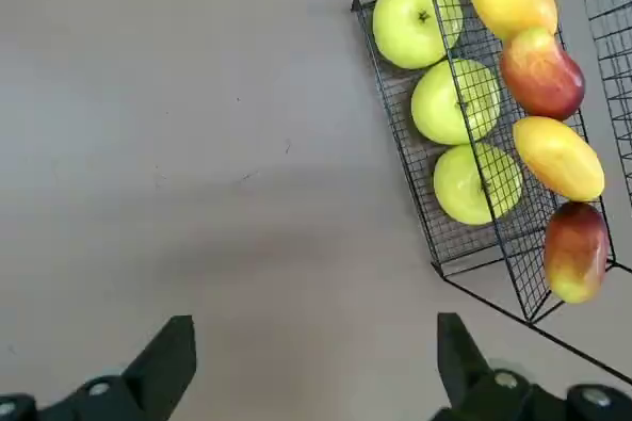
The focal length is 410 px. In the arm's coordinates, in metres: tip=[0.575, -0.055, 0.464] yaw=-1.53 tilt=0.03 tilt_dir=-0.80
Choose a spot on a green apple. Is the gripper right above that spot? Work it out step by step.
Green apple: at (408, 37)
Spot straight below the gripper: (330, 180)
Gap right in the image ≈ 0.095 m
Gap up in the image ≈ 0.181 m
Image right, in the arm's axes = (cos(yaw), sin(yaw)) = (cos(-1.53), sin(-1.53)) = (0.041, -0.999)
Image up, in the arm's axes = (-sin(yaw), cos(yaw)) = (0.999, 0.041)
Move = gap right · image right + gap up · image up = 0.095 · (0.041, -0.999) + 0.181 · (0.999, 0.041) = (0.185, -0.087) m
New position = tip + move = (0.575, -0.055) + (0.185, -0.087) = (0.760, -0.142) m
Length of the move = √(0.185² + (-0.087)²) = 0.204 m
Lined up (within 0.02 m)? 0.204 ≥ 0.02, so no
